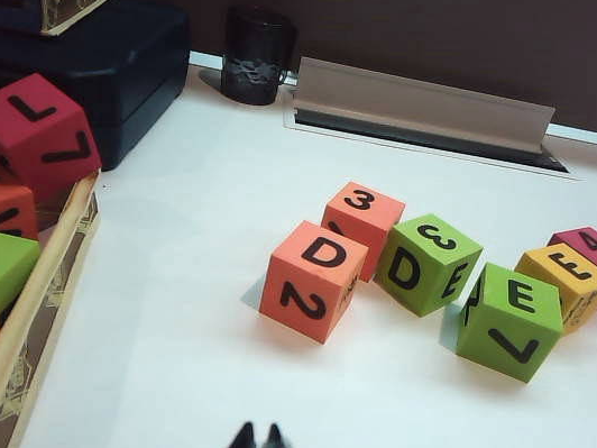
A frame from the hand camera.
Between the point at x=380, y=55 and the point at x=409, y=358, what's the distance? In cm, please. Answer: 49.3
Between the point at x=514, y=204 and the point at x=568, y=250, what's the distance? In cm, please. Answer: 17.5
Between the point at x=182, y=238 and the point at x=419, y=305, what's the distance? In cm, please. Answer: 18.6
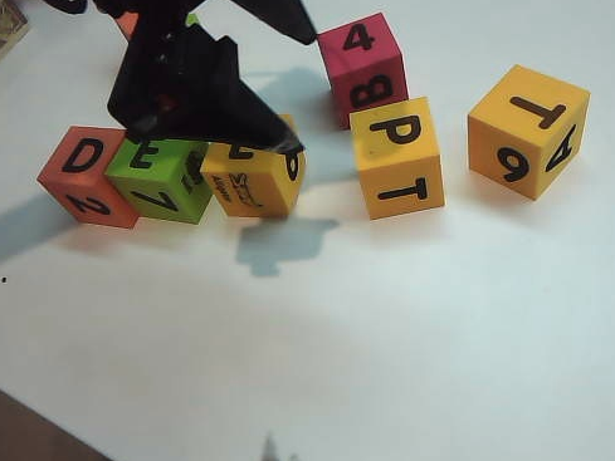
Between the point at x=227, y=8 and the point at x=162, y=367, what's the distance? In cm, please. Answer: 36.4
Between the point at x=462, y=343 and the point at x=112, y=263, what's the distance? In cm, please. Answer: 25.0
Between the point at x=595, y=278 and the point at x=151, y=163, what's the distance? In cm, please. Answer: 28.4
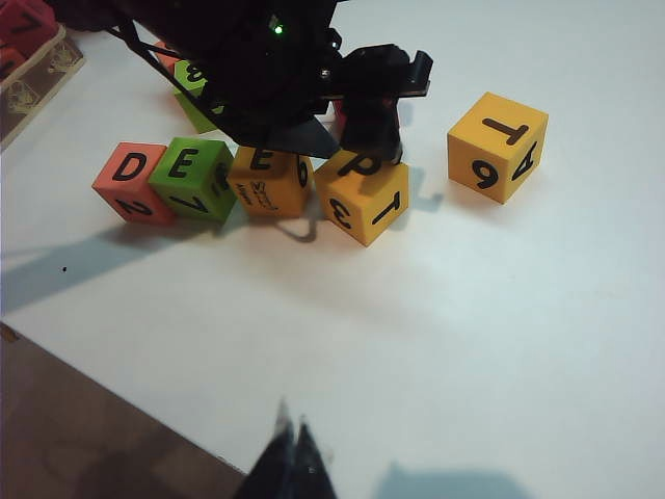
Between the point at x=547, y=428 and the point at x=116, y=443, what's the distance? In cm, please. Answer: 111.4
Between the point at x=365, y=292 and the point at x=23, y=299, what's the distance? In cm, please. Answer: 30.2
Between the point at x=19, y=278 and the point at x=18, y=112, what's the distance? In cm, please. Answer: 23.8
